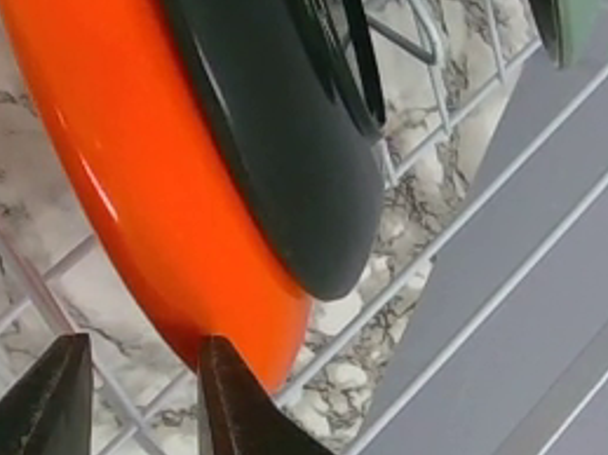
Work out whether the surface at (343, 116) or the surface at (186, 451) is the more distant one.
A: the surface at (343, 116)
B: the surface at (186, 451)
Answer: B
What is the distance between the camera and the surface at (545, 106)?
A: 27.1 in
B: 16.2 in
Answer: B
What is the depth value of the surface at (503, 329)?
A: 16.0 in
B: 7.4 in
C: 34.8 in
Answer: A
Tell which is farther away: the surface at (503, 216) or the surface at (12, 83).
A: the surface at (12, 83)
B: the surface at (503, 216)
Answer: B
i need the depth for the surface at (41, 343)
A: 47.4 in
B: 5.1 in
C: 10.7 in
D: 22.5 in
Answer: C
